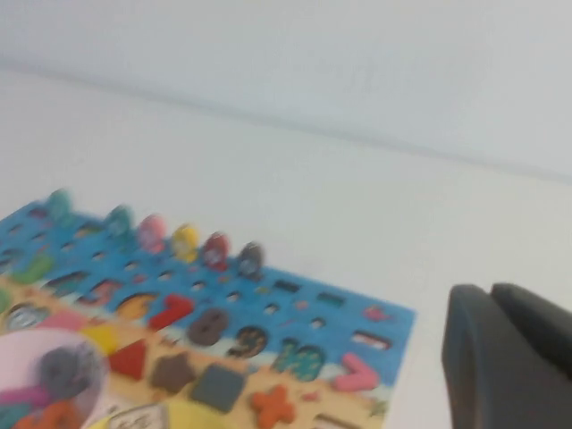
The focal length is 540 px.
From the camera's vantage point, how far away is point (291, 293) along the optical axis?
1.596 ft

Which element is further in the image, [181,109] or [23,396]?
[181,109]

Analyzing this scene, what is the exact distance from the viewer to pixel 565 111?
24.82 inches

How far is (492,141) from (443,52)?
12.8cm

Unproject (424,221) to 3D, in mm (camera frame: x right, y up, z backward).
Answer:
(157, -1, -585)

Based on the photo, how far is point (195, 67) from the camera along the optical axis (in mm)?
760

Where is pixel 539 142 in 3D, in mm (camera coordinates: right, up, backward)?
(314, 94, -657)

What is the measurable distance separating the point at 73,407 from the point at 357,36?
1.695ft

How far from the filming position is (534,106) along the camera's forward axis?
2.096 ft

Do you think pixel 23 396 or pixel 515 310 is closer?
pixel 515 310

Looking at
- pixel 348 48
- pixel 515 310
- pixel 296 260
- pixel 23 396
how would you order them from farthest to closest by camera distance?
pixel 348 48
pixel 296 260
pixel 23 396
pixel 515 310

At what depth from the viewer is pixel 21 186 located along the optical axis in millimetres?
621

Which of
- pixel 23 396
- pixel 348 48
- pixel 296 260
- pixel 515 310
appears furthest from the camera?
pixel 348 48

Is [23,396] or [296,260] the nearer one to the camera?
[23,396]

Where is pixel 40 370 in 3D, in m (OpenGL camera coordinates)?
(-0.175, -0.110, -0.400)

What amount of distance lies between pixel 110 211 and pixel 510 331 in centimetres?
53.6

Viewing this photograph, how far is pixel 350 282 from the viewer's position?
1.639 ft

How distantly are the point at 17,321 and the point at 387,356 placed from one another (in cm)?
30.4

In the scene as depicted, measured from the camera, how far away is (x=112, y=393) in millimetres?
394

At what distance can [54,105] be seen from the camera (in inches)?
31.47

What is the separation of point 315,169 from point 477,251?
0.222 meters

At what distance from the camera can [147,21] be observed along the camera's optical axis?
747 mm

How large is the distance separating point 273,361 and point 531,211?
14.00 inches
